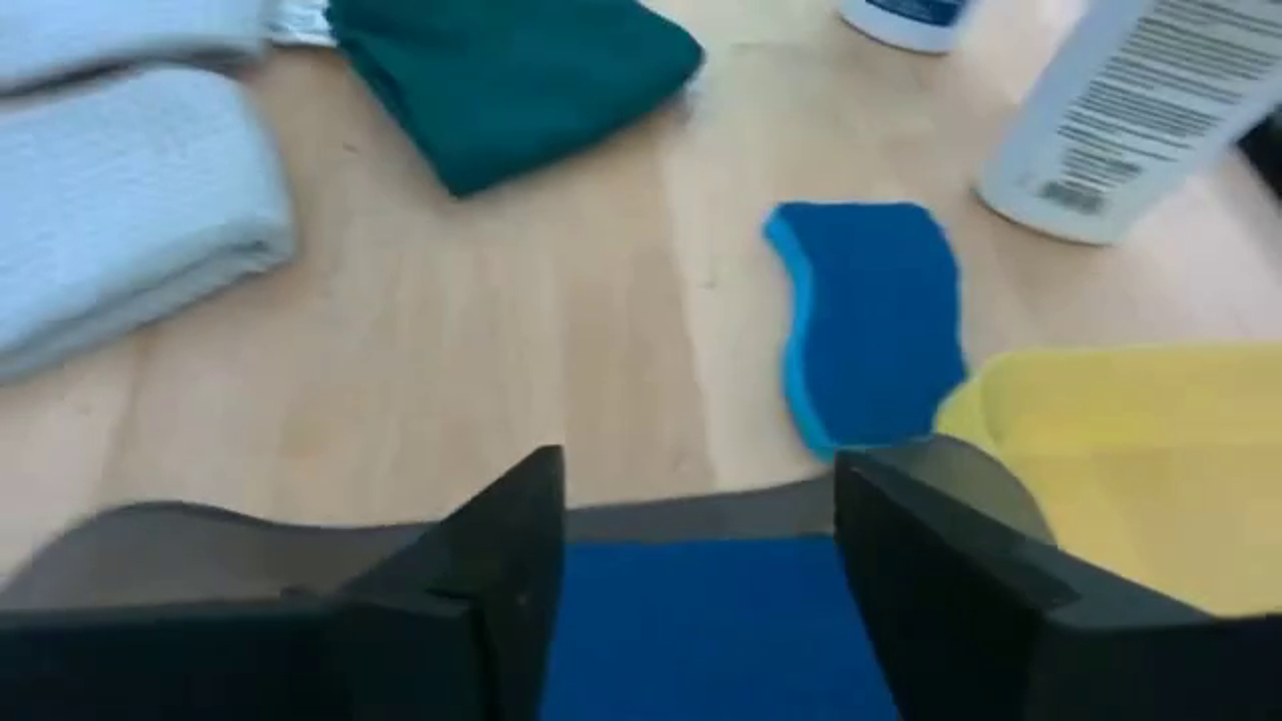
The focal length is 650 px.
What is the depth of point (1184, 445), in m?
0.239
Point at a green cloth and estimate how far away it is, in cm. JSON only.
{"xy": [509, 79], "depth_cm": 27.1}
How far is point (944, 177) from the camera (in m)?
0.300
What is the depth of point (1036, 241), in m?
0.285
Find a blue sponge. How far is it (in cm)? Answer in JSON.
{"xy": [874, 363], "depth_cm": 22.6}
